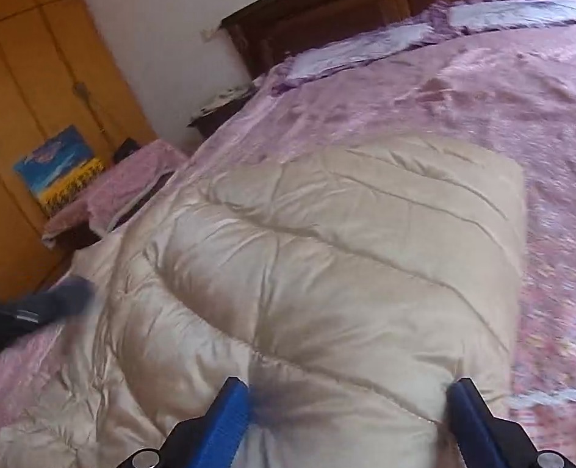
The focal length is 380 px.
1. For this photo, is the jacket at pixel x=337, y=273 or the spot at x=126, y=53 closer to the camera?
The jacket at pixel x=337, y=273.
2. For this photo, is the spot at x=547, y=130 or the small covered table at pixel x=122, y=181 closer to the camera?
The spot at x=547, y=130.
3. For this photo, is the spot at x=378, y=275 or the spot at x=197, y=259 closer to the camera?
The spot at x=378, y=275.
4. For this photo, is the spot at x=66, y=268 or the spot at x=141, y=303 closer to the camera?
The spot at x=141, y=303.
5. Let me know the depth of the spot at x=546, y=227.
Approximately 231 mm.
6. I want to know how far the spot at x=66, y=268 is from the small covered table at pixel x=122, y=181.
Approximately 593 mm.
